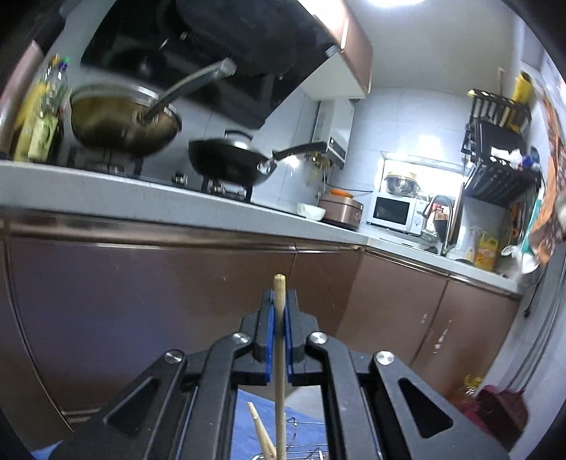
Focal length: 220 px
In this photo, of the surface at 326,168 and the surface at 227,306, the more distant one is the surface at 326,168.
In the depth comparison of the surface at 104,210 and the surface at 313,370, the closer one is the surface at 313,370.
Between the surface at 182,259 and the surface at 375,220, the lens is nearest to the surface at 182,259.
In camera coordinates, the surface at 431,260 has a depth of 0.79 m.
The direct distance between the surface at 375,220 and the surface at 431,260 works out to 0.71 m.
